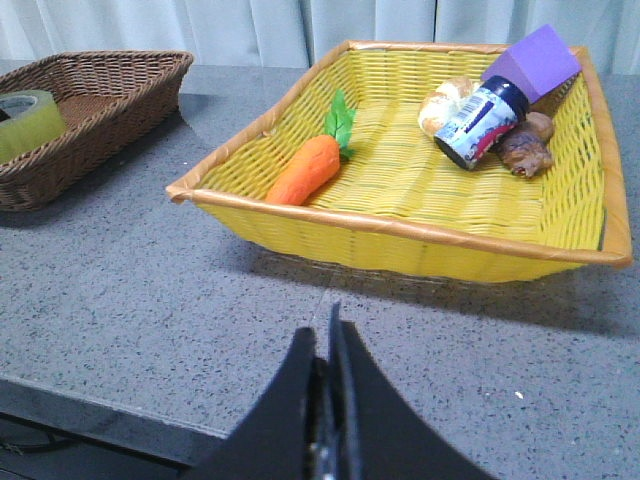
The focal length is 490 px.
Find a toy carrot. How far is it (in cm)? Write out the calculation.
Pixel: (314, 164)
Endpoints: (303, 145), (338, 169)
Span in the image = √((338 - 303)² + (169 - 145)²) = 42 px
Real span ≈ 4.1 cm
Distance = focal length × real span / span in the image = 490 × 4.1 / 42 = 47.8 cm
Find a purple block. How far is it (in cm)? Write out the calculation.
Pixel: (538, 64)
Endpoints: (512, 45), (546, 93)
Span in the image = √((546 - 512)² + (93 - 45)²) = 59 px
Real span ≈ 5.9 cm
Distance = focal length × real span / span in the image = 490 × 5.9 / 59 = 49.0 cm
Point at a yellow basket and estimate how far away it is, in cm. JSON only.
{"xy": [401, 210], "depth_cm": 42.5}
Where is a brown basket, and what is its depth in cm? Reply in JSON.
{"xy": [123, 110], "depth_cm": 52.9}
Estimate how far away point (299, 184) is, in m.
0.424
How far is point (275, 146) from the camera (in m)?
0.470
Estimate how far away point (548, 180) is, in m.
0.437
